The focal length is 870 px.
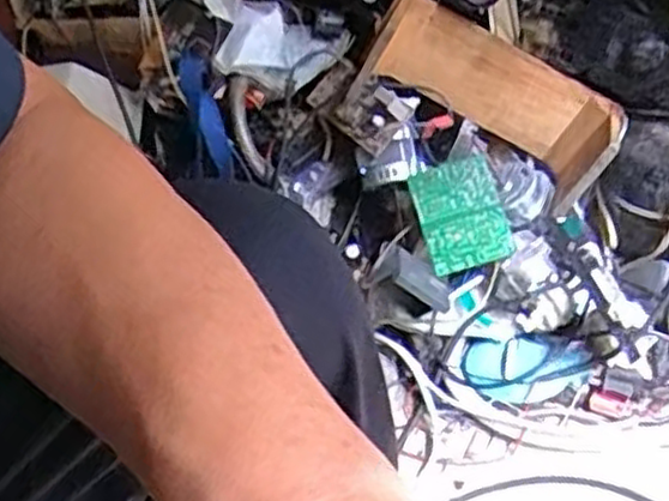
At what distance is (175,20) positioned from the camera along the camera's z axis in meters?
0.991

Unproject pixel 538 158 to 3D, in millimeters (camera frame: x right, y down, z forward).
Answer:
(253, -114, 1076)

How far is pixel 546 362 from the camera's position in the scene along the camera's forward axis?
0.978m

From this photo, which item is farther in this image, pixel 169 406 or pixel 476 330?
pixel 476 330

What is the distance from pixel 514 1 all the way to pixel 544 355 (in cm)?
41.8

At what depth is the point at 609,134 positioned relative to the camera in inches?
39.44

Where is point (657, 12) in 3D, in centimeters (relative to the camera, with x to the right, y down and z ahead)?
(34.8, -25.7, 92.7)

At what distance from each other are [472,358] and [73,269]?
783 mm

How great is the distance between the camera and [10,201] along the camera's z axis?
1.029 ft

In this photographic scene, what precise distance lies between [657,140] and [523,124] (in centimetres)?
15.8

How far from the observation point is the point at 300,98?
3.562 feet

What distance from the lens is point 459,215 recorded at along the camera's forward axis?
3.259 feet

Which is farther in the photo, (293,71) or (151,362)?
(293,71)

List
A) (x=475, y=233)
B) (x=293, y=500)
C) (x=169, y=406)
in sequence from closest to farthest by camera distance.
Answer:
(x=293, y=500) → (x=169, y=406) → (x=475, y=233)

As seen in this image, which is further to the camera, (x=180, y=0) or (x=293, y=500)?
(x=180, y=0)

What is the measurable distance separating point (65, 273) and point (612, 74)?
2.786 ft

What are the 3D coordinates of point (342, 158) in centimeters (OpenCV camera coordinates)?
(1.0, -11.5, 108.6)

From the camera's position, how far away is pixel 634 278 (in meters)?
1.029

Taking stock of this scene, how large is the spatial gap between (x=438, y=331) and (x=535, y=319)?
11.0 centimetres

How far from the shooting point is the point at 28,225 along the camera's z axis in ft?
0.999

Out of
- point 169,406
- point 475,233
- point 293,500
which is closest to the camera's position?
point 293,500

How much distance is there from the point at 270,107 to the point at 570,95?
0.364m

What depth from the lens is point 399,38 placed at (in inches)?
40.67
